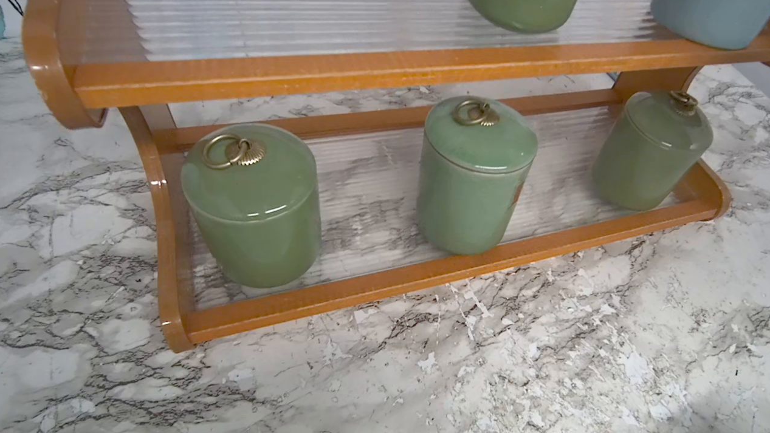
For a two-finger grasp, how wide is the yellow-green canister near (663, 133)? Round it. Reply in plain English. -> To grasp the yellow-green canister near (663, 133), the gripper must open about 7cm.
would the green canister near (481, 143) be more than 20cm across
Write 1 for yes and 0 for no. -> 0
